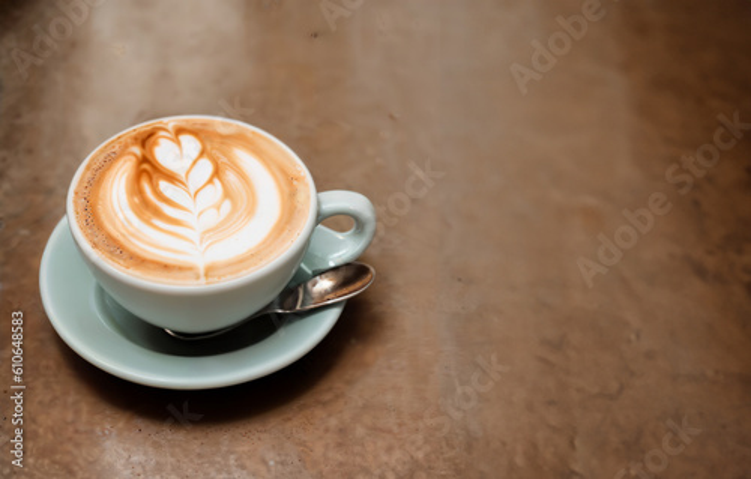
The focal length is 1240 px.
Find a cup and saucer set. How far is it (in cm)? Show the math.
Position in the image: (150, 308)
Edge pixels: (51, 323), (367, 245)
Size in pixels = √((367 − 51)² + (323 − 245)²) = 325 px
Real size ≈ 14.5 cm
Distance = focal length × real size ÷ size in pixels = 1240 × 14.5 ÷ 325 = 55.3 cm
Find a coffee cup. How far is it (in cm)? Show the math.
Position in the image: (202, 221)
Edge pixels: (66, 212), (373, 224)
Size in pixels = √((373 − 66)² + (224 − 212)²) = 307 px
Real size ≈ 13.5 cm
Distance = focal length × real size ÷ size in pixels = 1240 × 13.5 ÷ 307 = 54.5 cm
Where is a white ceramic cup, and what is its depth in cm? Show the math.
Position in the image: (232, 290)
Edge pixels: (105, 290), (373, 227)
Size in pixels = √((373 − 105)² + (290 − 227)²) = 275 px
Real size ≈ 11.8 cm
Distance = focal length × real size ÷ size in pixels = 1240 × 11.8 ÷ 275 = 53.2 cm
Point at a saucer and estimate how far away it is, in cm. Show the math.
Position in the image: (159, 349)
Edge pixels: (45, 310), (310, 349)
Size in pixels = √((310 − 45)² + (349 − 310)²) = 268 px
Real size ≈ 12.0 cm
Distance = focal length × real size ÷ size in pixels = 1240 × 12.0 ÷ 268 = 55.5 cm
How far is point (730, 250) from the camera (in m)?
0.65
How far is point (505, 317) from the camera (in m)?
0.61
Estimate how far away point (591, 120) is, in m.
0.73
